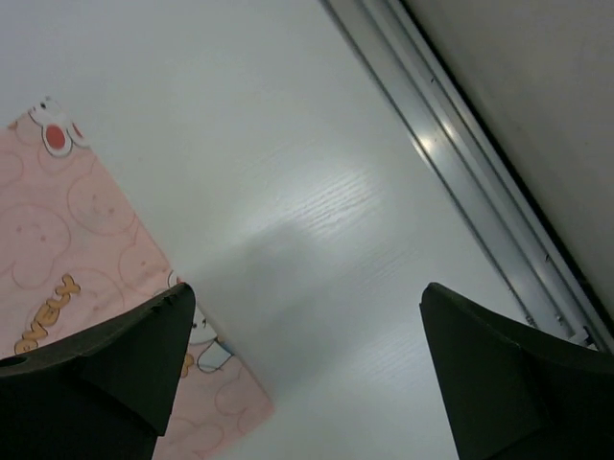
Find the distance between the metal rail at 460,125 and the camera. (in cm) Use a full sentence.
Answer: The camera's distance to the metal rail at 460,125 comes out to 36.7 centimeters.
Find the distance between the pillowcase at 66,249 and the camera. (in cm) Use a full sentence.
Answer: The camera's distance to the pillowcase at 66,249 comes out to 33.9 centimeters.
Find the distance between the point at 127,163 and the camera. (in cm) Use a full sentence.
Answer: The camera's distance to the point at 127,163 comes out to 34.3 centimeters.
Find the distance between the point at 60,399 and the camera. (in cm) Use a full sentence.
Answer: The camera's distance to the point at 60,399 comes out to 6.9 centimeters.
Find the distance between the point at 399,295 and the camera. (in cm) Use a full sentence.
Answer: The camera's distance to the point at 399,295 comes out to 35.7 centimeters.
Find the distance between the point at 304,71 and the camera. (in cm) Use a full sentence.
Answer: The camera's distance to the point at 304,71 comes out to 35.6 centimeters.
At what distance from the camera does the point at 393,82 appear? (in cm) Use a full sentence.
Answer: Seen from the camera, the point at 393,82 lies at a depth of 36.2 centimeters.
